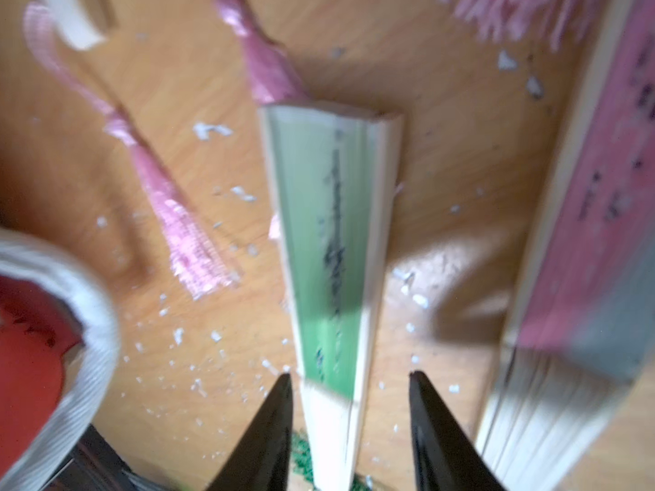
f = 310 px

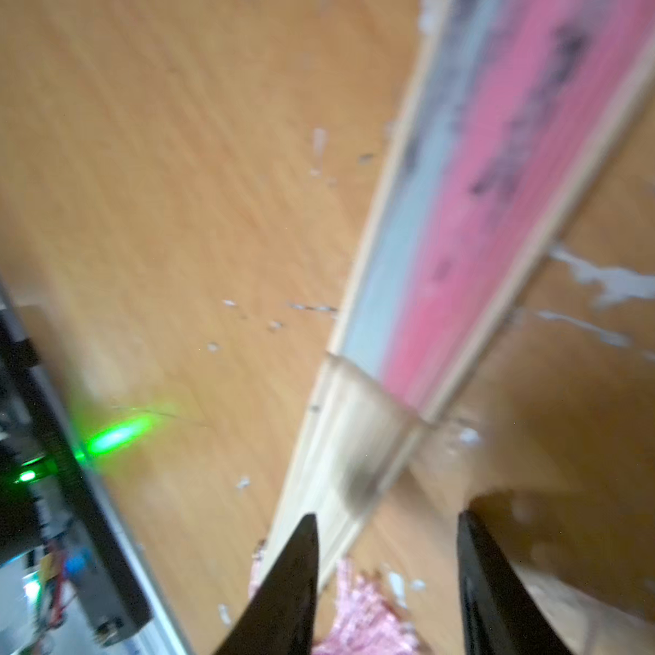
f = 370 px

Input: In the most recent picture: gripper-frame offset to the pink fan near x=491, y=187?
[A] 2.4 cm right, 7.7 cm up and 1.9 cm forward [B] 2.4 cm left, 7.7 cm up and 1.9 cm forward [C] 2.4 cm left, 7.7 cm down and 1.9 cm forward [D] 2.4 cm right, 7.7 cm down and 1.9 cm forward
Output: [A] 2.4 cm right, 7.7 cm up and 1.9 cm forward
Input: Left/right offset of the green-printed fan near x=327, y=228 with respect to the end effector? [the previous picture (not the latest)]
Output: 0.5 cm left
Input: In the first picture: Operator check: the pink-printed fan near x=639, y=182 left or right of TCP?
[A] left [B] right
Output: [B] right
